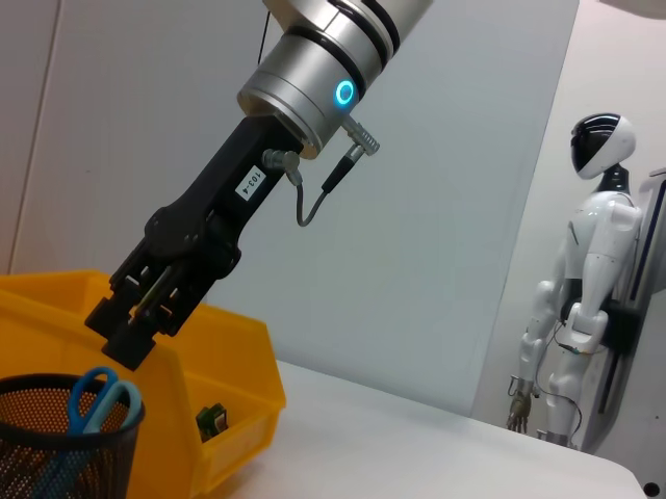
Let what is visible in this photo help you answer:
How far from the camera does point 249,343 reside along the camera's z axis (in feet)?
1.752

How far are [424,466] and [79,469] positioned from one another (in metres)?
0.400

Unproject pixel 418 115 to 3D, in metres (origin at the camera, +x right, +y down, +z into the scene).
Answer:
(0.122, -0.179, 0.835)

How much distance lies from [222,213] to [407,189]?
489 mm

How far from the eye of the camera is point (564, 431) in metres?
1.768

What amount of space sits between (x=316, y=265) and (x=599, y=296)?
1226 millimetres

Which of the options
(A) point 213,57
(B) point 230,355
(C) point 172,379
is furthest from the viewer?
(A) point 213,57

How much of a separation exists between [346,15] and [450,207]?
1.502ft

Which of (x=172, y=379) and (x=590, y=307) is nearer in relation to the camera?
(x=172, y=379)

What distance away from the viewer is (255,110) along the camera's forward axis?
40.7 cm

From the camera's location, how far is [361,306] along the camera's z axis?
0.862 m

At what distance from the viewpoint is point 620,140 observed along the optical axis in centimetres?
193.0

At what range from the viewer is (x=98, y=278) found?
0.578 metres

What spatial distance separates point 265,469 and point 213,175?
0.922 feet

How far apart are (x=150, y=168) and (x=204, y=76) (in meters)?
0.142

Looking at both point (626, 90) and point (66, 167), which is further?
point (626, 90)

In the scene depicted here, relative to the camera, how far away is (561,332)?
179.5 cm

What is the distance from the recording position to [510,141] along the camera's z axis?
31.79 inches

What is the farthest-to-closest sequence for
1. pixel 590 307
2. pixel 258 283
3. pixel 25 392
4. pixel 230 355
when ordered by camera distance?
pixel 590 307
pixel 258 283
pixel 230 355
pixel 25 392

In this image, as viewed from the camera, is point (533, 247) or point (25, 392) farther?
point (533, 247)

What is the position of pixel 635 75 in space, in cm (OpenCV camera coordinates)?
(109.7, -62.8, 227.1)

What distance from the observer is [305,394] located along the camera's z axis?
755mm

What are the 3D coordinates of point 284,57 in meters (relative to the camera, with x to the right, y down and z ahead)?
(-0.026, -0.123, 0.403)
